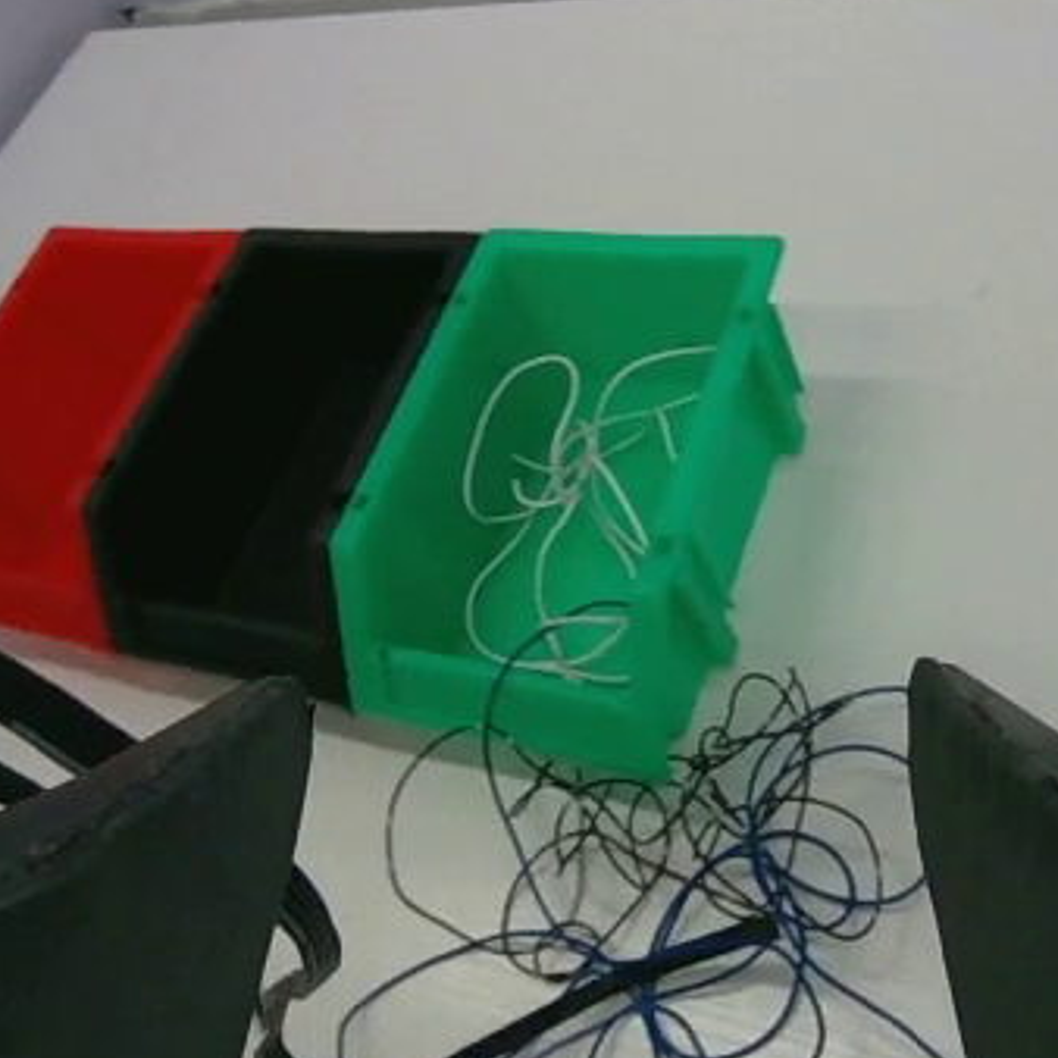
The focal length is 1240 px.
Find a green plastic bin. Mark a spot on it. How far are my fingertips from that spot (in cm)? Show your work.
Where the fingertips would meet: pixel (604, 697), depth ~ 14.9 cm
Green plastic bin: pixel (602, 302), depth ~ 46.0 cm
Forward = object depth - fingertip depth = 46.0 - 14.9 = 31.1 cm
Right of the fingertips ~ -1.1 cm
Down from the fingertips ~ -10.6 cm
Distance = sqrt(forward**2 + right**2 + down**2) = sqrt(31.1**2 + (-1.1)**2 + (-10.6)**2) = 32.9 cm
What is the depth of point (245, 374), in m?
0.515
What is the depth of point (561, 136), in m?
0.610
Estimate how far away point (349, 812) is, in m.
0.445
